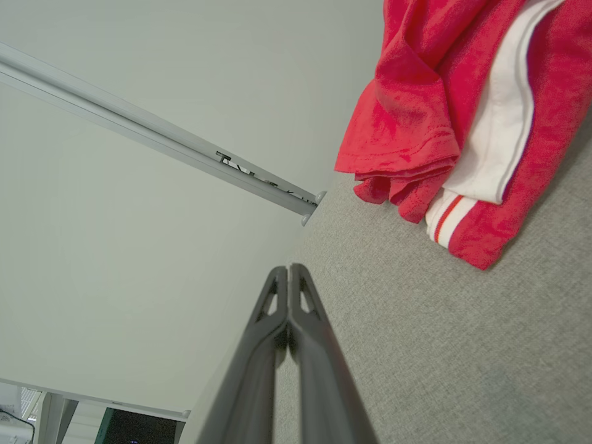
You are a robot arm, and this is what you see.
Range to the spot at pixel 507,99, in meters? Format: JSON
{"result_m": 0.149}

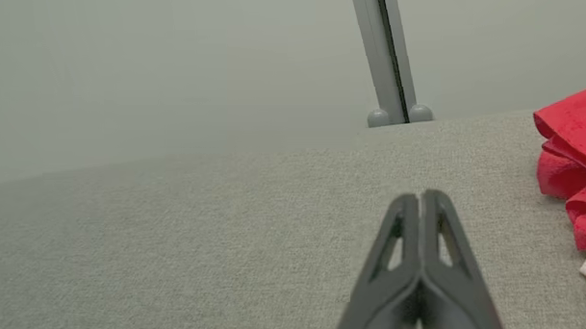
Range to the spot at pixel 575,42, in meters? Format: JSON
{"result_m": 0.631}

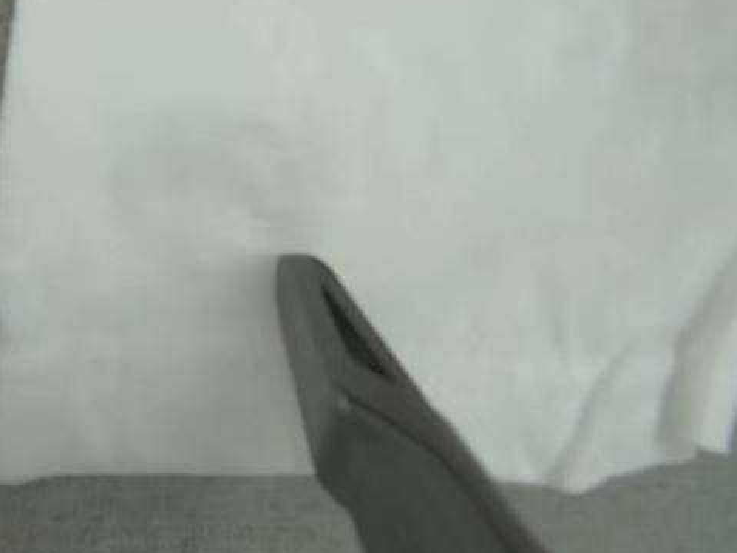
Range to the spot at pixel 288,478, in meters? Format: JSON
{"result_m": 0.134}

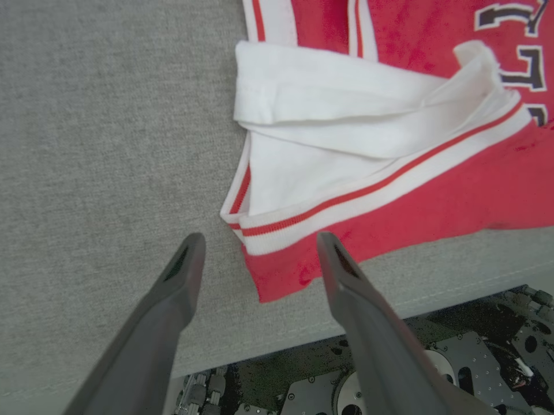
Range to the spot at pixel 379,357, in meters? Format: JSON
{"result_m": 0.062}

